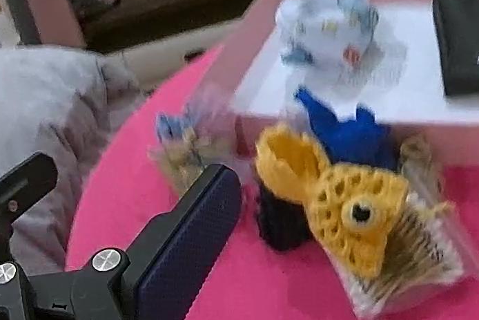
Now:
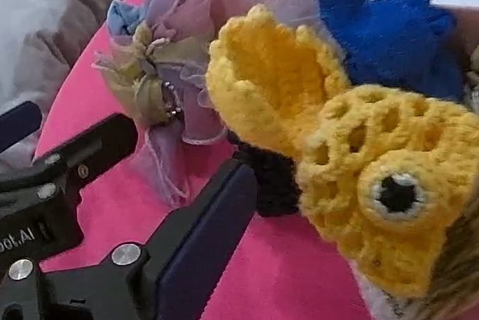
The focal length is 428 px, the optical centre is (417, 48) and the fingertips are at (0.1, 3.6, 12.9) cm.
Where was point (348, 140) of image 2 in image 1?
[335, 189]
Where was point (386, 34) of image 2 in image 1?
[350, 137]
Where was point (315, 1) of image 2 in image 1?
[308, 120]
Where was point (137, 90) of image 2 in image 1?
[186, 173]
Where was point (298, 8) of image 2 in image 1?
[299, 123]
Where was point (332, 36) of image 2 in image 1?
[318, 138]
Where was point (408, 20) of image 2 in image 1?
[362, 129]
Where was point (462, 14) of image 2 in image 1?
[393, 126]
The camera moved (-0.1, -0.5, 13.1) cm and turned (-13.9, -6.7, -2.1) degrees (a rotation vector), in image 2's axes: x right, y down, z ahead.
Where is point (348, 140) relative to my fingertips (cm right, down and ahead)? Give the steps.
Match in image 1: (335, 189)
Lens distortion: too large to triangulate
Depth ≈ 11.9 cm
Right of the camera = (x − centre x) × depth ÷ focal length = (348 − 417) × 11.9 ÷ 428 = -1.9 cm
Down from the camera = (y − centre y) × depth ÷ focal length = (140 − 48) × 11.9 ÷ 428 = 2.6 cm
Offset = (right, down, depth) − fingertips = (-1.9, 2.6, 11.9) − (0.1, 3.6, 12.9) = (-2.0, -1.0, -1.0) cm
Between the fingers? maybe
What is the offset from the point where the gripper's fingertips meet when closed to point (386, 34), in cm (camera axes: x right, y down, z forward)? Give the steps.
Match in image 1: (350, 137)
Lens distortion: too large to triangulate
Depth ≈ 15.4 cm
Right of the camera = (x − centre x) × depth ÷ focal length = (386 − 417) × 15.4 ÷ 428 = -1.1 cm
Down from the camera = (y − centre y) × depth ÷ focal length = (34 − 48) × 15.4 ÷ 428 = -0.5 cm
Offset = (right, down, depth) − fingertips = (-1.1, -0.5, 15.4) − (0.1, 3.6, 12.9) = (-1.2, -4.1, 2.5) cm
Between the fingers? no
